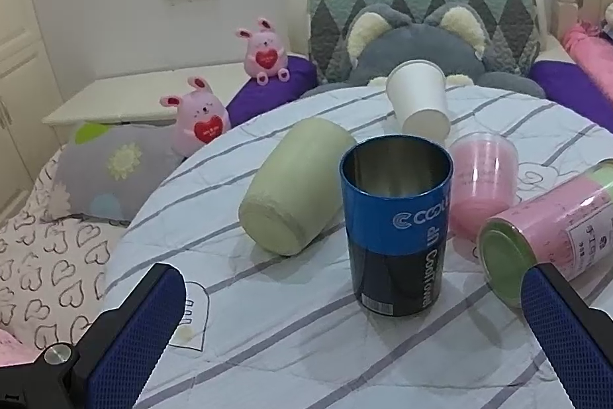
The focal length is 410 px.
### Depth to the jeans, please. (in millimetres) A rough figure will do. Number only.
Not found

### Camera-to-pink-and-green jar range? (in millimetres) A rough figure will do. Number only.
228

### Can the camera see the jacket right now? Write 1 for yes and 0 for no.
0

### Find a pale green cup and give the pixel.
(290, 194)

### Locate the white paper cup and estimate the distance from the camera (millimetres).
(418, 103), 411 mm

